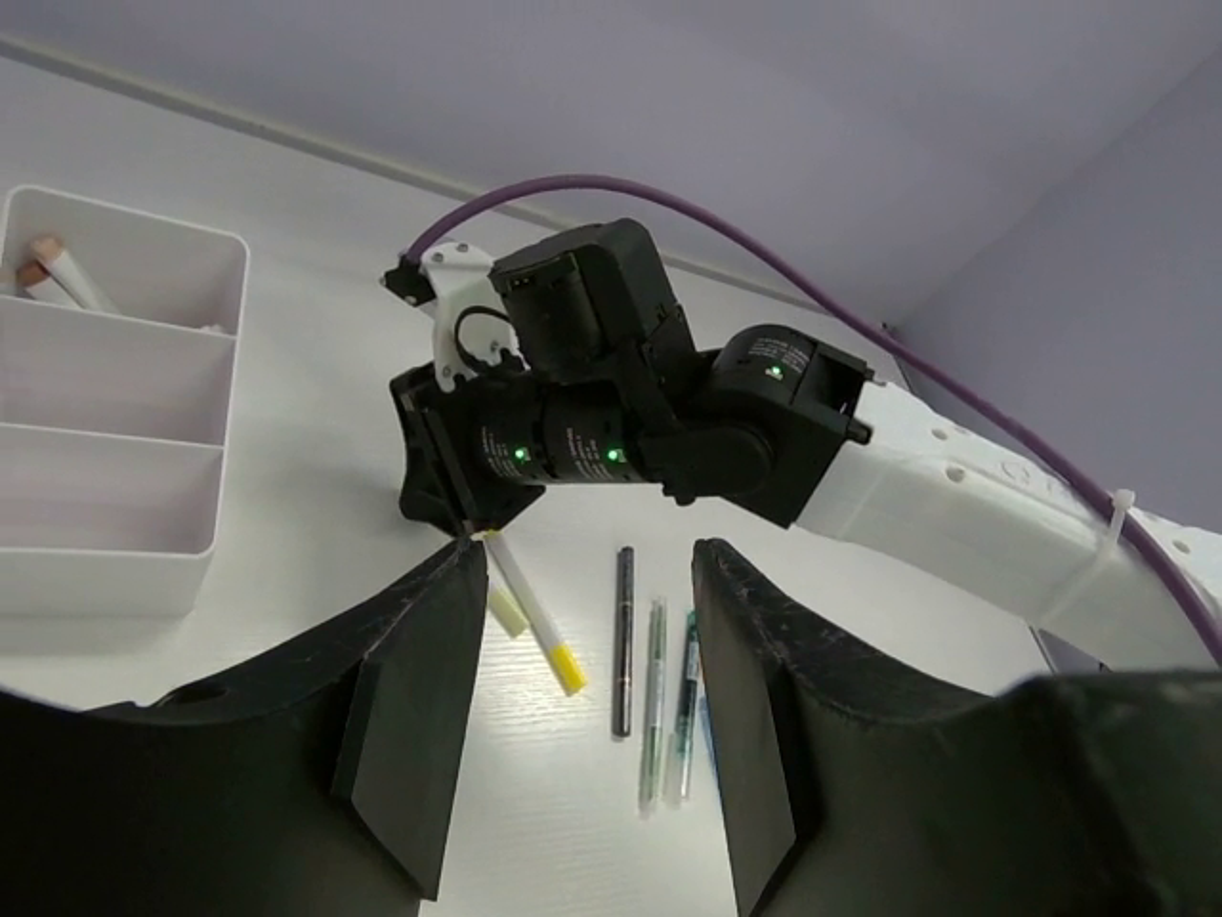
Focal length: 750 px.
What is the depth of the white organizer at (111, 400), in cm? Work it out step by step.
Actual size ≈ 19.3 cm
Opposite edges: (112, 614), (126, 209)
Size in pixels = √((126 - 112)² + (614 - 209)²) = 405 px
Depth = focal length · actual size / size in pixels = 750 · 19.3 / 405 = 35.7 cm
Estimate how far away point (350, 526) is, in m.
0.46
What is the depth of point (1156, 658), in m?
0.30
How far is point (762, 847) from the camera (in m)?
0.08
